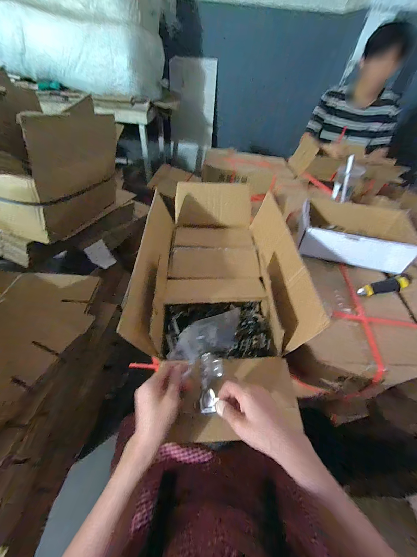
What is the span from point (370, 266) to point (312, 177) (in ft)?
2.261

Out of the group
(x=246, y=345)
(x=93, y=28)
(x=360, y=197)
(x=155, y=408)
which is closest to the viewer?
(x=155, y=408)

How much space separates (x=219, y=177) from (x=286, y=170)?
398 mm

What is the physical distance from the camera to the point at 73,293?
646mm

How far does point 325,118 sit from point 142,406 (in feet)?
6.016

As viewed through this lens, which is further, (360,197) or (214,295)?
(360,197)

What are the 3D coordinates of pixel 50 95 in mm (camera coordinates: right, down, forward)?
(-1278, -1480, 1759)

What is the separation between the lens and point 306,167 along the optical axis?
1.173m

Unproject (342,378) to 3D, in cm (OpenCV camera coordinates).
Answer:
(31.7, 23.7, 51.3)

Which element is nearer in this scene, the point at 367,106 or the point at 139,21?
the point at 367,106

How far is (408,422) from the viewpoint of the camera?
2.289 feet

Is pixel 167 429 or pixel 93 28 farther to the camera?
pixel 93 28

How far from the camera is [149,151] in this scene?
2.053m

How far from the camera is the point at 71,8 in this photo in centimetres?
159.1

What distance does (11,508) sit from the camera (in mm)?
367

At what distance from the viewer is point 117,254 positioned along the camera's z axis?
1.002 meters

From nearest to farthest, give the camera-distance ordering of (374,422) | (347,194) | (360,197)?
(374,422), (347,194), (360,197)

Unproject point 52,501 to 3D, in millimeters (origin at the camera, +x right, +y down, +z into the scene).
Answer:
(-330, 471, 460)

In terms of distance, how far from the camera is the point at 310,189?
1092 millimetres

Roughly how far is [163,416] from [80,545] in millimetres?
172

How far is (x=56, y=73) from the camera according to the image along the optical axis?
5.655 feet

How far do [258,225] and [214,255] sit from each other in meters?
0.197

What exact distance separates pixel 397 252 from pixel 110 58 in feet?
7.701
